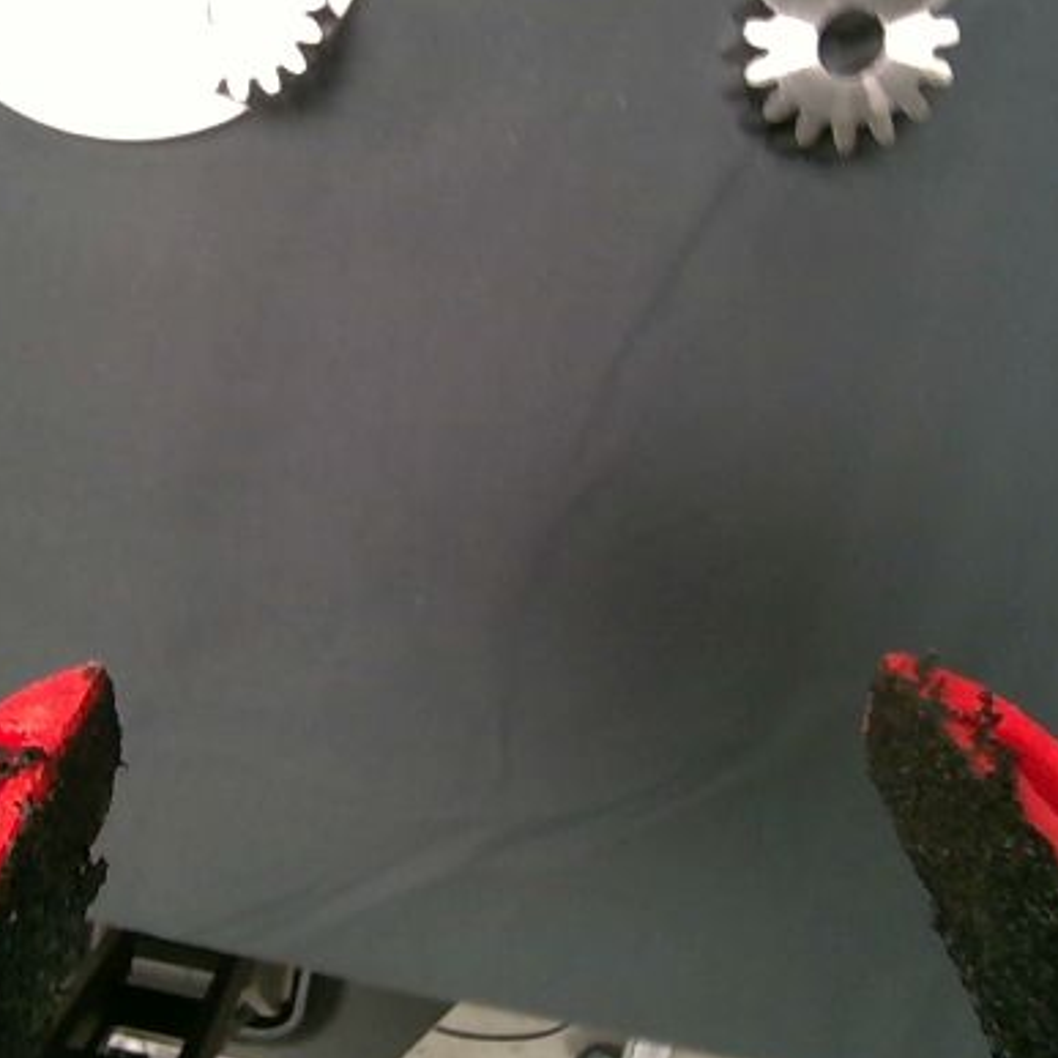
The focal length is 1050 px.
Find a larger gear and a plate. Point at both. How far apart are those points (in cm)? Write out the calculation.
Larger gear: pixel (846, 42), depth ≈ 25.9 cm
Plate: pixel (151, 47), depth ≈ 27.8 cm
Gap across the image ≈ 17.7 cm
Depth gap = 27.8 − 25.9 = 1.9 cm
Straight-line distance = √(gap across the image² + depth gap²) = √(17.7² + 1.9²) = 17.8 cm
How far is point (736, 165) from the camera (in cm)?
28.3
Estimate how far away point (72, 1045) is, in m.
0.712
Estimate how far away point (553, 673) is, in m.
0.305
